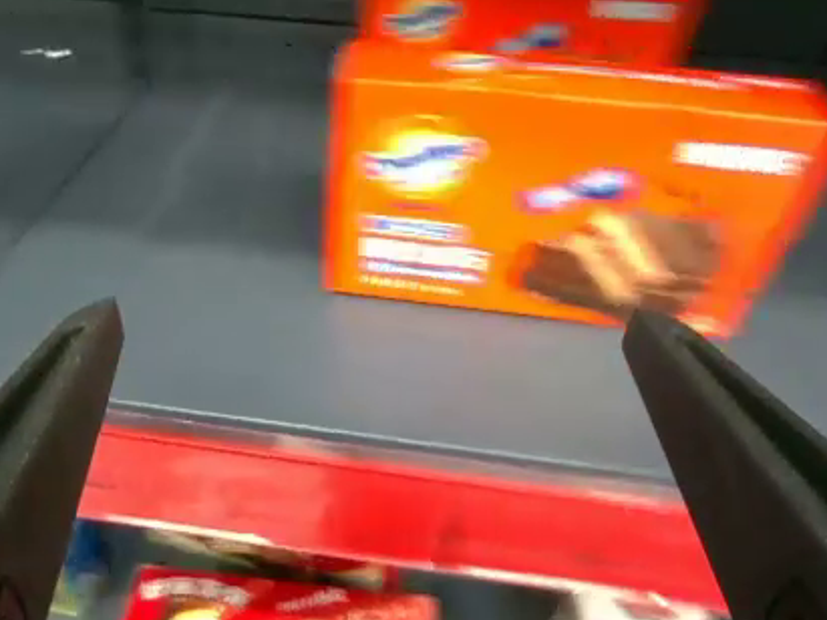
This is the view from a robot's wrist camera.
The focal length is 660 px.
### How wide does the hand have to open to take the orange box near (x=568, y=192)? A rough figure will do. Tell me briefly.
The width across the orange box near (x=568, y=192) works out to 107 mm.

### What's the camera's distance to the orange box near (x=568, y=192)? A rough figure will do. Tell me briefly.
In camera coordinates, the orange box near (x=568, y=192) has a depth of 266 mm.

### Can u tell how long the orange box near (x=568, y=192) is
A rough figure will do. Tell me briefly.
The estimated length of the orange box near (x=568, y=192) is 188 mm.

